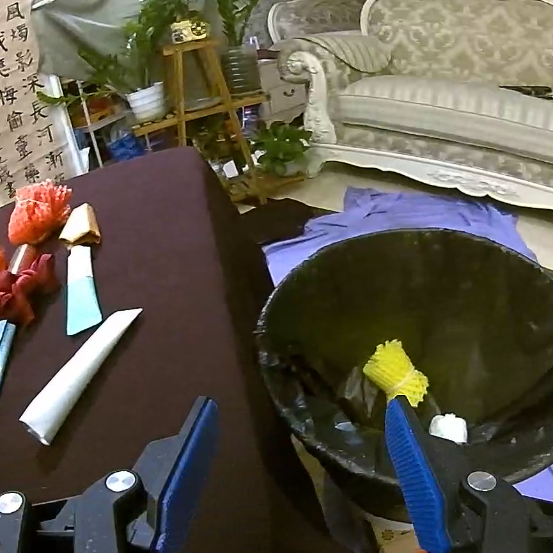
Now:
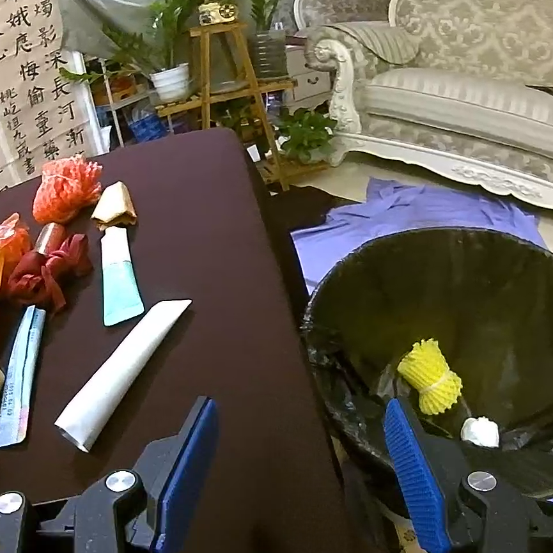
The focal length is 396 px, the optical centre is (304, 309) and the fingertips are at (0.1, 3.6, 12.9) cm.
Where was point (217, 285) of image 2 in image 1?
[171, 296]
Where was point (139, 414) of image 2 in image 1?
[92, 411]
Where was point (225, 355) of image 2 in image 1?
[168, 358]
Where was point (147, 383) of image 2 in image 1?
[101, 384]
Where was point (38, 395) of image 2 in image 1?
[2, 399]
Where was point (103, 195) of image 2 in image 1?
[71, 217]
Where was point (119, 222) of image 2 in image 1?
[83, 241]
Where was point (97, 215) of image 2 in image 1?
[64, 236]
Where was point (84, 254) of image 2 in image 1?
[51, 272]
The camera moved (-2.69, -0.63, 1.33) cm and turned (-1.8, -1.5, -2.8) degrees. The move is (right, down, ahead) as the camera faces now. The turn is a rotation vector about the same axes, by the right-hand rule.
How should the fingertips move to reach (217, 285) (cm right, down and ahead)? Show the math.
In image 1: (171, 296)
Lens distortion: too large to triangulate
Depth by eye ≈ 21.2 cm
Right of the camera = (x - centre x) · depth / focal length = (217 - 304) · 21.2 / 396 = -4.7 cm
Down from the camera = (y - centre y) · depth / focal length = (285 - 309) · 21.2 / 396 = -1.3 cm
Offset = (right, down, depth) - fingertips = (-4.7, -1.3, 21.2) - (0.1, 3.6, 12.9) = (-4.8, -4.9, 8.3) cm
Would closing now pinch that exact spot? no
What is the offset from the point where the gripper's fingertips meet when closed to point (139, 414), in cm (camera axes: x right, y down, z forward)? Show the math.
In image 1: (92, 411)
Lens distortion: too large to triangulate
Depth by eye ≈ 15.2 cm
Right of the camera ≈ -7.0 cm
Down from the camera ≈ 4.4 cm
Offset = (right, down, depth) - fingertips = (-7.0, 4.4, 15.2) - (0.1, 3.6, 12.9) = (-7.1, 0.8, 2.3) cm
Would closing now pinch that exact spot? no
